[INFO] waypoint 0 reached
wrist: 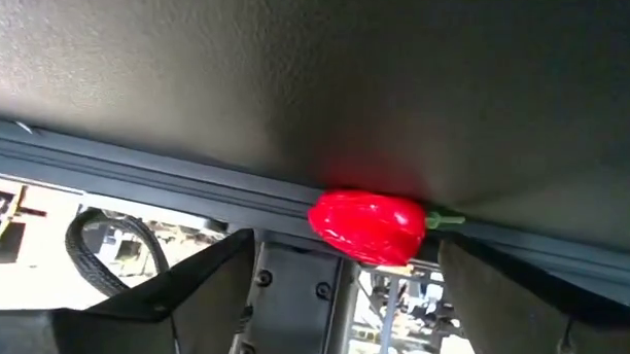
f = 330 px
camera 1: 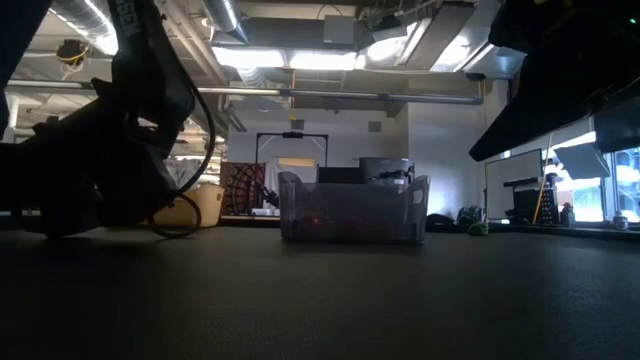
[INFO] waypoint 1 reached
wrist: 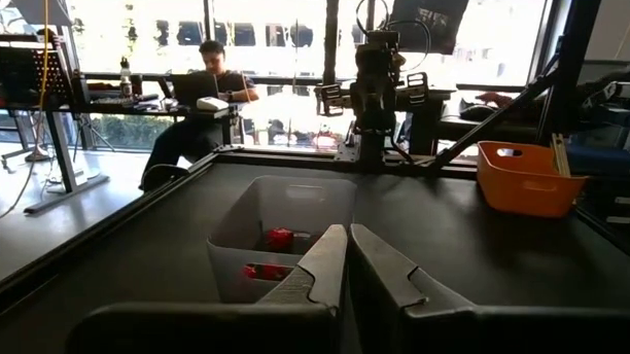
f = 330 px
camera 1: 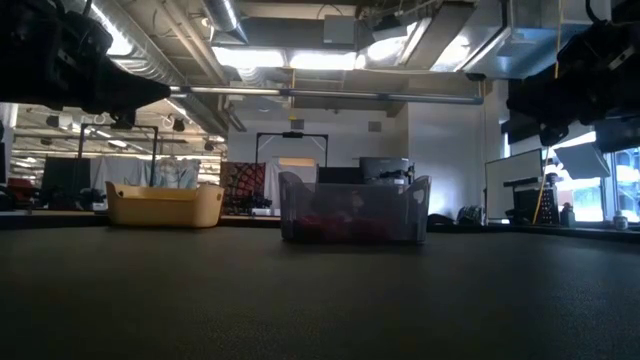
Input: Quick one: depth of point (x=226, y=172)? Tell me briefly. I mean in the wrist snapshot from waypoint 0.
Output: Roughly 13.5cm from the viewpoint.
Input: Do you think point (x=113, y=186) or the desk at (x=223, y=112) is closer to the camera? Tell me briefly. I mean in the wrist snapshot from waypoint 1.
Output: That's the desk at (x=223, y=112).
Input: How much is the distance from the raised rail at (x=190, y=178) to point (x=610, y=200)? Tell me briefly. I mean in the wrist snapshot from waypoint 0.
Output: That's roughly 13.6cm.
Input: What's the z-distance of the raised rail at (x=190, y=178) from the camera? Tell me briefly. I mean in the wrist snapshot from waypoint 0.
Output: I'd estimate 13.7cm.
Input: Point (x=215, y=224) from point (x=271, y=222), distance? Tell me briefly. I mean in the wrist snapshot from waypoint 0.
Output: Straight line: 2.4cm.
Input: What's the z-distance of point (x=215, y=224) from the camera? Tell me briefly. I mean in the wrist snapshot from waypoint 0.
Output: Point (x=215, y=224) sits about 14.0cm away.
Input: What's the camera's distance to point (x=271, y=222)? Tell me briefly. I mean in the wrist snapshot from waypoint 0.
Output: Around 13.8cm.
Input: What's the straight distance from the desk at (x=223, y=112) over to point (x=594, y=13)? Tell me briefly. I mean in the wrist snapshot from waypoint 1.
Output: Looks like 186.4cm.
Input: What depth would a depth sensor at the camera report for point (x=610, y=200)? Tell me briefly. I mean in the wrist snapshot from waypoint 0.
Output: Approximately 8.0cm.
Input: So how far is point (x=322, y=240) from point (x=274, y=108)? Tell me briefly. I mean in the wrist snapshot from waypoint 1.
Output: ~311.0cm
